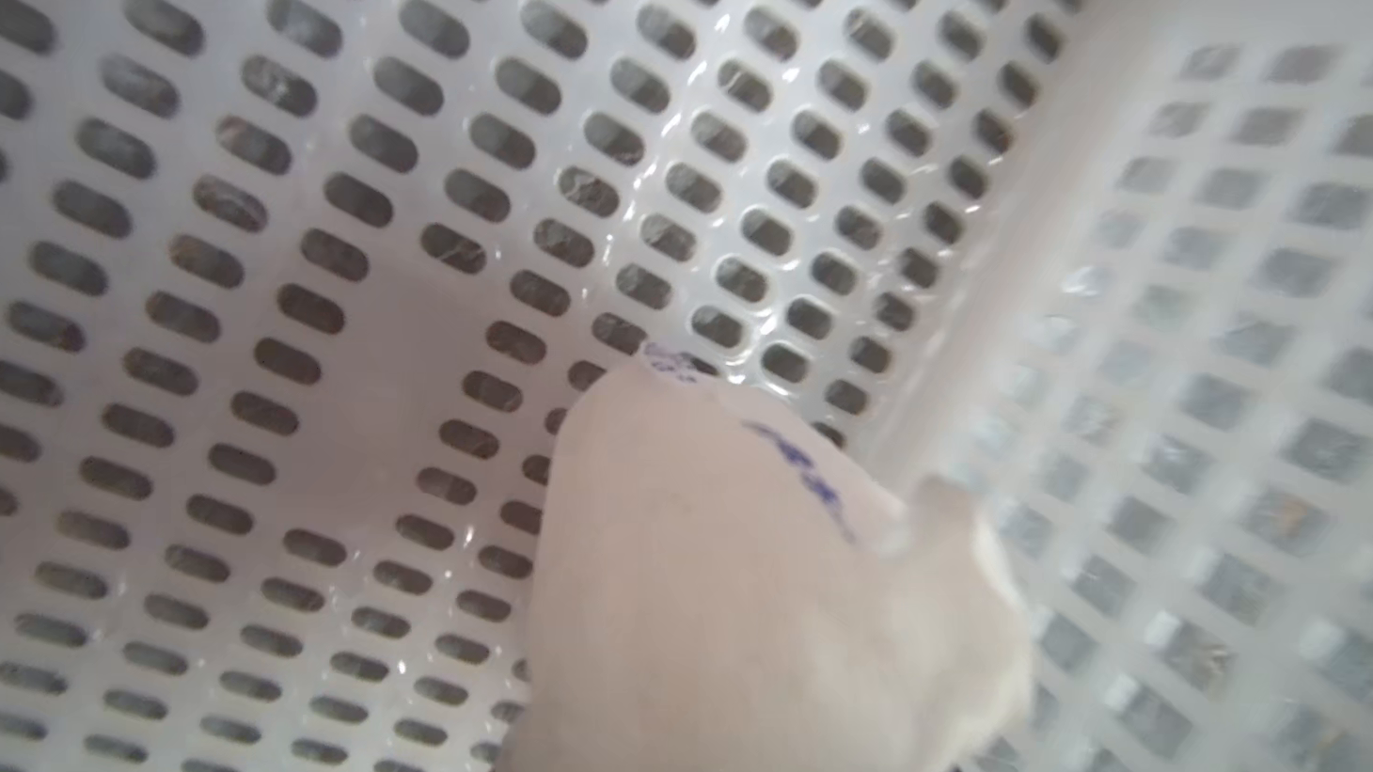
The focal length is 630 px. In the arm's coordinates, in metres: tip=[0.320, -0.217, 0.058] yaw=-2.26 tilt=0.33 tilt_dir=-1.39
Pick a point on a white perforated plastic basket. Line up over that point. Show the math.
White perforated plastic basket: pixel (1081, 113)
Going straight down, the gripper lands at: (679, 541)
Error right in the image ≈ 0.081 m
Error up in the image ≈ 0.082 m
Image right, in the arm's axes = (cos(yaw), sin(yaw)) = (cos(-2.26), sin(-2.26)) = (-0.636, -0.772)
Image up, in the arm's axes = (-sin(yaw), cos(yaw)) = (0.772, -0.636)
Move = error right × image right + error up × image up = 0.081 × (-0.636, -0.772) + 0.082 × (0.772, -0.636) = (0.012, -0.115) m
Goal = tip + move = (0.320, -0.217) + (0.012, -0.115) = (0.332, -0.332) m
Length of the move = √(0.012² + (-0.115)²) = 0.116 m
Lined up before the move (within 0.02 m)? 0.116 ≥ 0.02, so no
